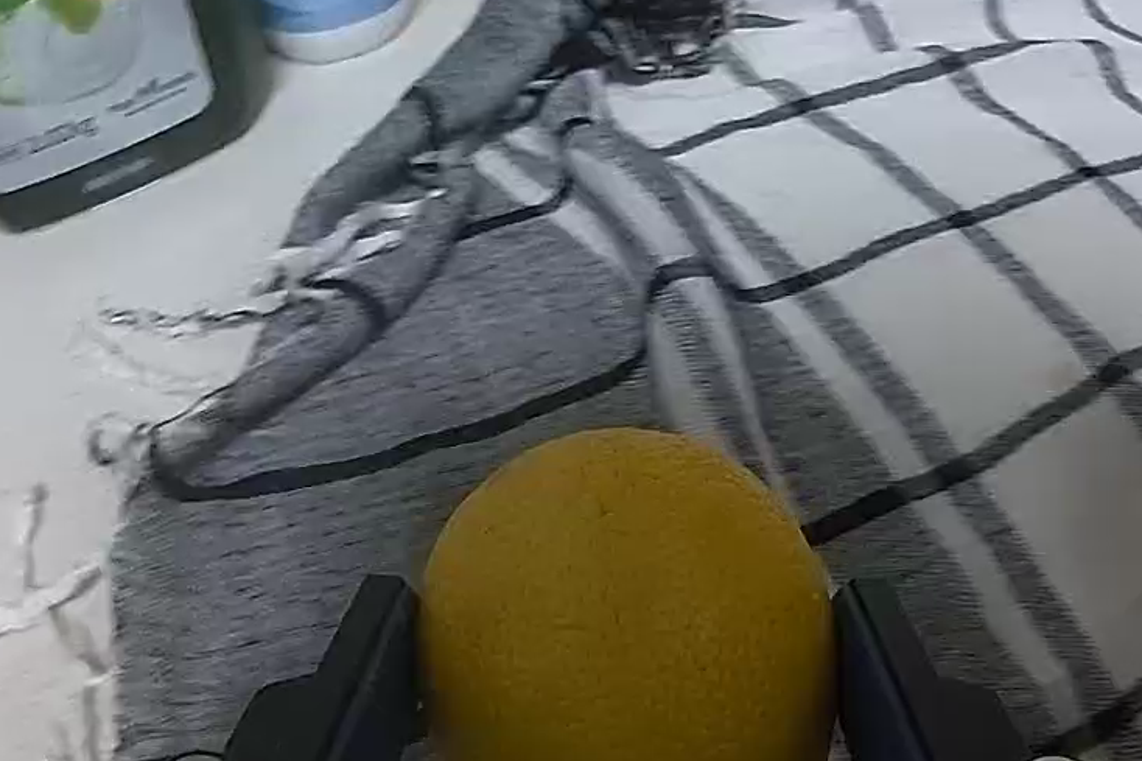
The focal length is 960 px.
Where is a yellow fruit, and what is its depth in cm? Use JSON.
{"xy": [621, 604], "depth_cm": 9.7}
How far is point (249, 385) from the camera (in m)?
0.191
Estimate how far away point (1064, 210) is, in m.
0.247
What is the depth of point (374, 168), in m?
0.231
